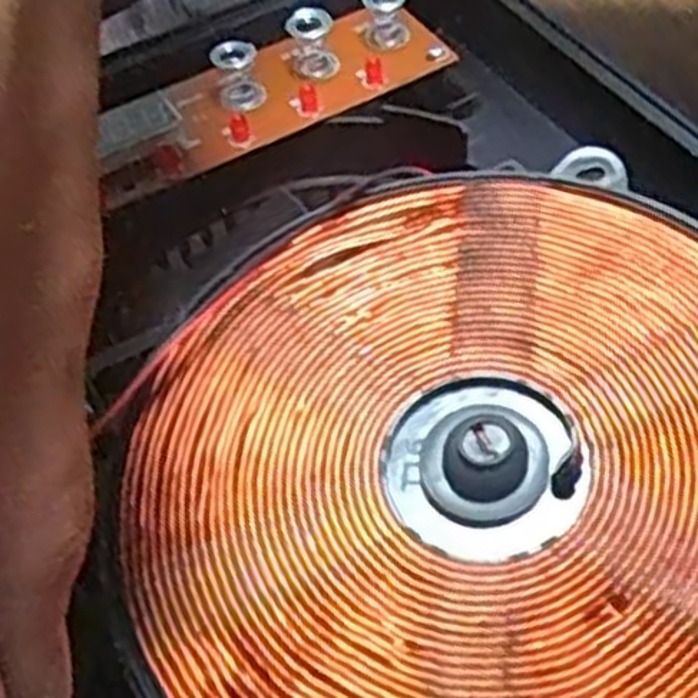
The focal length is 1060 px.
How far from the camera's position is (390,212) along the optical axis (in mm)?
259

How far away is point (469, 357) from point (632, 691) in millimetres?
79

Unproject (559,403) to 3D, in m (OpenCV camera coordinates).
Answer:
(0.045, 0.012, 0.224)

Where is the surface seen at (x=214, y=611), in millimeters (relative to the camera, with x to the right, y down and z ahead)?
(-26, 51, 209)

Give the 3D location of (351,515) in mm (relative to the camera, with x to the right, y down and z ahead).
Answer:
(1, 34, 218)

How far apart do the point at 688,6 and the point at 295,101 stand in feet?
0.638

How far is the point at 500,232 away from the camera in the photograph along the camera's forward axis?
9.88 inches

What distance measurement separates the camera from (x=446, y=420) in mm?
225

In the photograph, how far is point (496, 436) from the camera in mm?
214

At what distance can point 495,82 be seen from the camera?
0.337 meters

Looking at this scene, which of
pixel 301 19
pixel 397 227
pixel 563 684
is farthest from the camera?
pixel 301 19

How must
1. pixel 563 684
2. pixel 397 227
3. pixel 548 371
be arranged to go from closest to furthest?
pixel 563 684 → pixel 548 371 → pixel 397 227

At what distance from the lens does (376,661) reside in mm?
203

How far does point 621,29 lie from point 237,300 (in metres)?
0.233

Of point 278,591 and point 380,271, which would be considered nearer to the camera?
point 278,591

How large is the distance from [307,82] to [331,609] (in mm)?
172

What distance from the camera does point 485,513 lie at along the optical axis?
21.5 centimetres

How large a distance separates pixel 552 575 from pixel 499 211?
92 millimetres

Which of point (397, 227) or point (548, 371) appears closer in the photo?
point (548, 371)

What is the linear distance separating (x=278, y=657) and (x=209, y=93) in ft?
0.571

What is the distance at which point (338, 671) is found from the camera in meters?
0.203

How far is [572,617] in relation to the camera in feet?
0.662
